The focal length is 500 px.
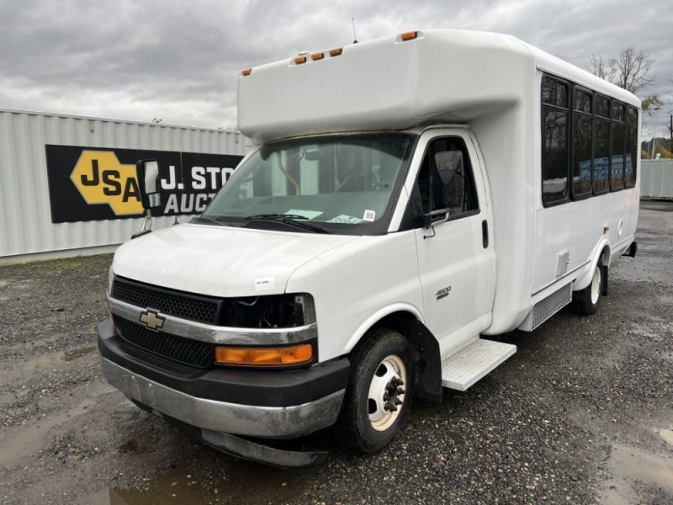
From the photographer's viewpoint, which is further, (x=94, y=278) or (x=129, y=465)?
(x=94, y=278)

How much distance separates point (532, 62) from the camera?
13.4ft

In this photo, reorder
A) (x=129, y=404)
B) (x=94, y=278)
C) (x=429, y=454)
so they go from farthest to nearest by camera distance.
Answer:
1. (x=94, y=278)
2. (x=129, y=404)
3. (x=429, y=454)

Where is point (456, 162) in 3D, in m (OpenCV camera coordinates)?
(0.91, -0.68, 3.80)

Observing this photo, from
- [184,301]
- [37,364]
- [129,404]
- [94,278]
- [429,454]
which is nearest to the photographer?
[184,301]

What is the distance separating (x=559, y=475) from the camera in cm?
313

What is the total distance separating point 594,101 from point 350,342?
14.7 feet

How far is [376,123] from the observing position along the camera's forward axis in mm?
3635

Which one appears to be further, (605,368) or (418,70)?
(605,368)

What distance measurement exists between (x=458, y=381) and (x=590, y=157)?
3472 millimetres

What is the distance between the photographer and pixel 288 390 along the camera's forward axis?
260 centimetres

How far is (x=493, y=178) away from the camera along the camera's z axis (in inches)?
165

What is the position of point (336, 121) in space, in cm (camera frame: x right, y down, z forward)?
(0, -100, 381)

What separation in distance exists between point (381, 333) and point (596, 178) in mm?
4017

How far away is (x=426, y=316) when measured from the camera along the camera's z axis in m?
3.56

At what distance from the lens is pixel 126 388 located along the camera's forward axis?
122 inches

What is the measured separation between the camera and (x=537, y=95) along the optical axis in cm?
424

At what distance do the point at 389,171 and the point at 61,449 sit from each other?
305 cm

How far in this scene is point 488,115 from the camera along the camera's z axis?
4.11 metres

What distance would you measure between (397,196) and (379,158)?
41 cm

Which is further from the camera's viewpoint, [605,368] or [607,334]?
[607,334]

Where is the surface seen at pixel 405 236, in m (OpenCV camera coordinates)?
(0.46, -0.11, 3.30)

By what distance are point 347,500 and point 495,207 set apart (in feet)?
8.49
